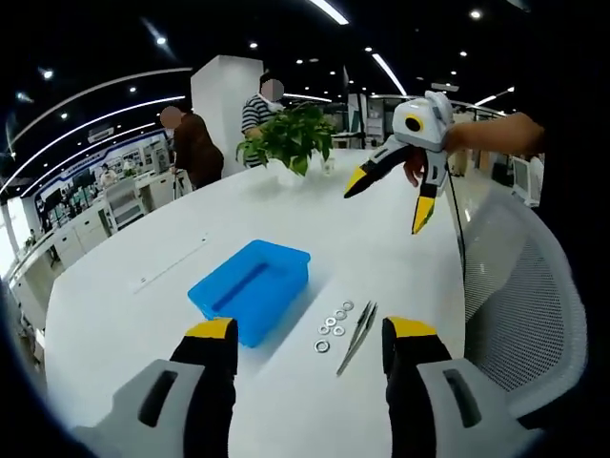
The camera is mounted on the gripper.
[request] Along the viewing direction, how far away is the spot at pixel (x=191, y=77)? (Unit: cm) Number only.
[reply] 255.9
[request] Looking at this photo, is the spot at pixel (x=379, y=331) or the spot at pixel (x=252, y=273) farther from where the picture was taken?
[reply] spot at pixel (x=252, y=273)
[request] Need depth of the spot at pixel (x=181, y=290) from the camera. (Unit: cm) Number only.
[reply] 32.2
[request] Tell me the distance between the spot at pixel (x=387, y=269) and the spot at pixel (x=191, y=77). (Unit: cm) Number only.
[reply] 449.2
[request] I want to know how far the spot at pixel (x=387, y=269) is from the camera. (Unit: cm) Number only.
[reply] 33.6
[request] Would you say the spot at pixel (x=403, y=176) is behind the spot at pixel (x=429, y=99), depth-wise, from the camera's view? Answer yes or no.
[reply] Yes
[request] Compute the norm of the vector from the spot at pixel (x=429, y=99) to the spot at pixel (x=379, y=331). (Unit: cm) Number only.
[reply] 32.6
